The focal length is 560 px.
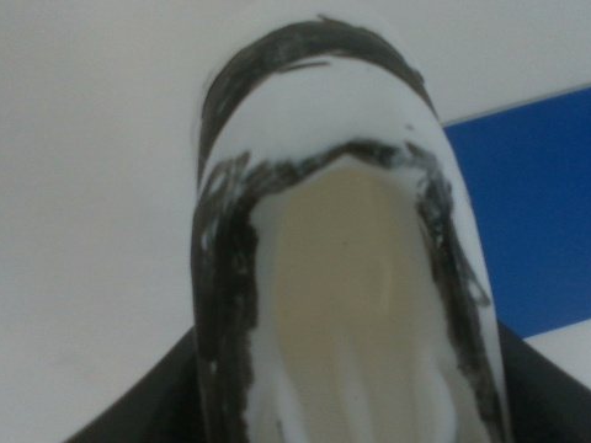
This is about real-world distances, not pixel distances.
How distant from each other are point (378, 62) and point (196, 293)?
4.84 inches

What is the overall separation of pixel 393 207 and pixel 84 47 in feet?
0.533

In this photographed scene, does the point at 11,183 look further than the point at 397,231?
Yes

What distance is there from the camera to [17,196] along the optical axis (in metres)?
0.218

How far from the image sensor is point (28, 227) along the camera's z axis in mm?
220

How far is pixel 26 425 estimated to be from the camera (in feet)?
0.771

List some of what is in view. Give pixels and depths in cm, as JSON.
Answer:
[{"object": "mat", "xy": [582, 185], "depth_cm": 21.9}]

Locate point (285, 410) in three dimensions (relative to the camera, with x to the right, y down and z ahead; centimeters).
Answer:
(-0.1, 2.8, 8.2)

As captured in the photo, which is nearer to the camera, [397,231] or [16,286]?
[397,231]

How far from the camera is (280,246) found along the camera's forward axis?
0.084 metres

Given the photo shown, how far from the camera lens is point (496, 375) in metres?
0.097

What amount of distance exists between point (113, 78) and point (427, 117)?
0.117m

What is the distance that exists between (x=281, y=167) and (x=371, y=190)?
1.4 centimetres

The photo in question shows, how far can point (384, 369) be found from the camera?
0.085m

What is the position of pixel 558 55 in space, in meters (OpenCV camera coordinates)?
(0.100, -0.063, 0.208)

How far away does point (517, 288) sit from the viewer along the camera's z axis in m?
0.227

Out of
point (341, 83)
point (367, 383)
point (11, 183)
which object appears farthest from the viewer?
point (11, 183)

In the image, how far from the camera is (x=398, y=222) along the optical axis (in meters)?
0.088
